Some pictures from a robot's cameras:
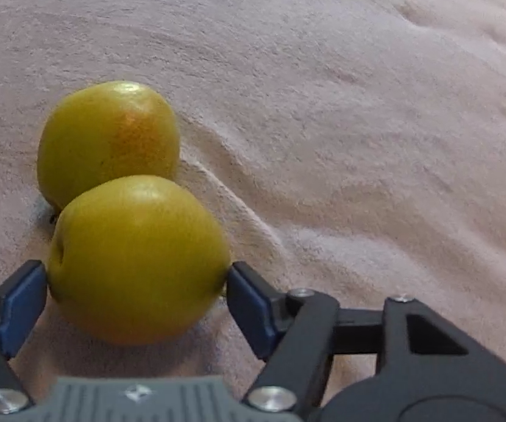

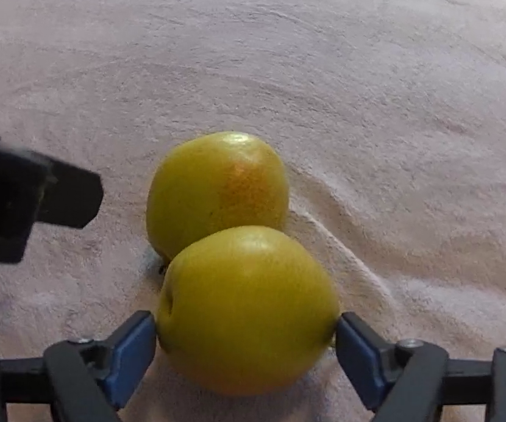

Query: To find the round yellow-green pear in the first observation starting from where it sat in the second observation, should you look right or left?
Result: left
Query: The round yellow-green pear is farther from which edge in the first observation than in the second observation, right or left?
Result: right
